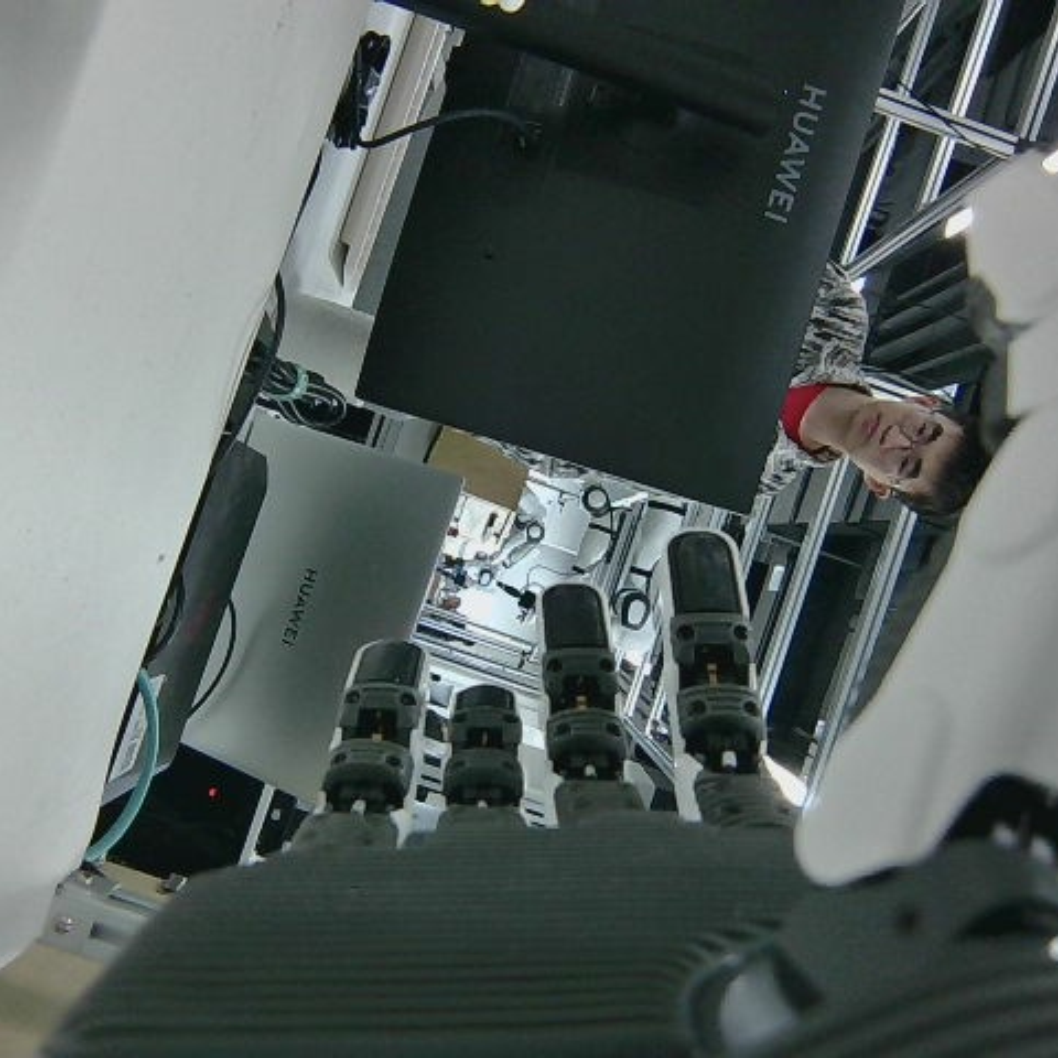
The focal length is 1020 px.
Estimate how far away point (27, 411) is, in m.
0.33
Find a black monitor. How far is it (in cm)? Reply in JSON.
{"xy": [668, 199], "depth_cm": 76.0}
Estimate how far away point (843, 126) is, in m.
0.76
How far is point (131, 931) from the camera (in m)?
0.54
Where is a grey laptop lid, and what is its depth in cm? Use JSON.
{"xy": [327, 607], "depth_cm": 91.0}
